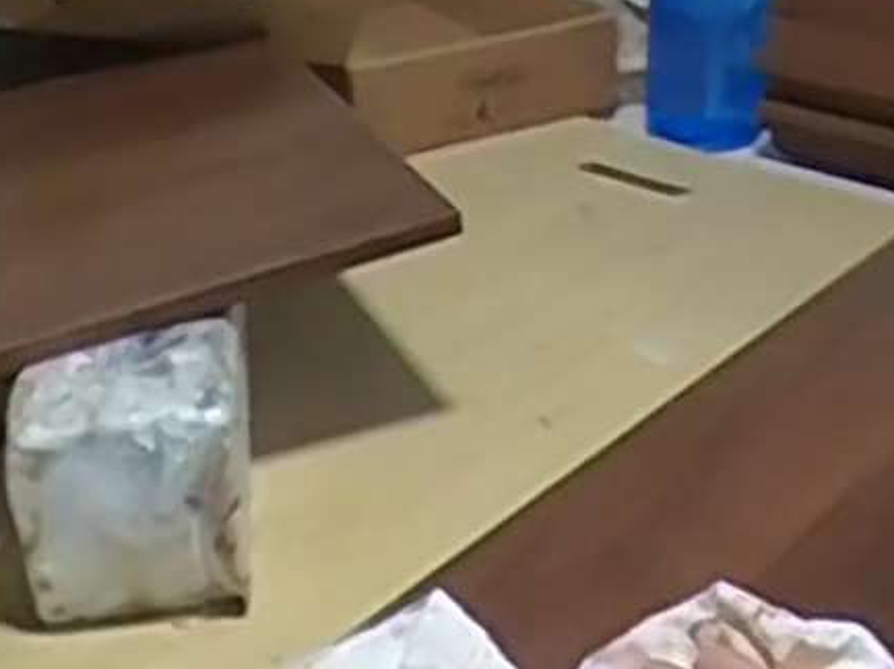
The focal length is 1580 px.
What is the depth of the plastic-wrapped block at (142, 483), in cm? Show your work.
Endpoints: (126, 336), (126, 618)
Actual size ≈ 14.0 cm
Apparent size = 618 − 336 = 282 px
Depth = focal length × actual size / apparent size = 1580 × 14.0 / 282 = 78.4 cm
